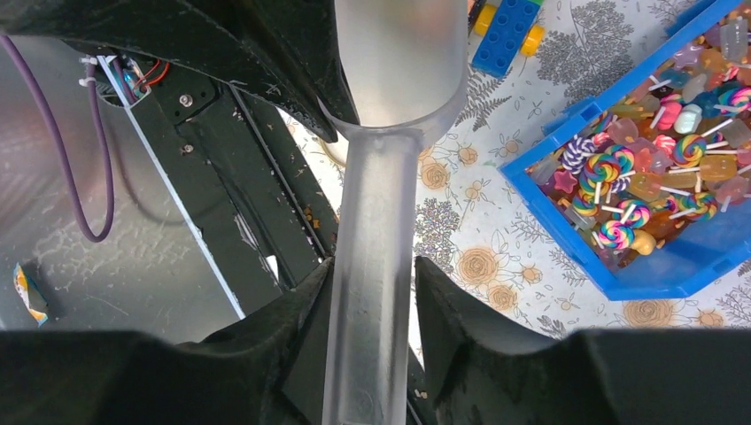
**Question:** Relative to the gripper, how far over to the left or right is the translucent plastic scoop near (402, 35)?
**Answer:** Right: 0.9cm

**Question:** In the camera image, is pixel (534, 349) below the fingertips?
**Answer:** Yes

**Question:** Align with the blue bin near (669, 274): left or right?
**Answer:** Right

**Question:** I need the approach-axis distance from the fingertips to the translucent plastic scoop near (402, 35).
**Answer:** 4.8cm

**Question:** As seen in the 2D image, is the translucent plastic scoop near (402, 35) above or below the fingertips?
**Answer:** Above

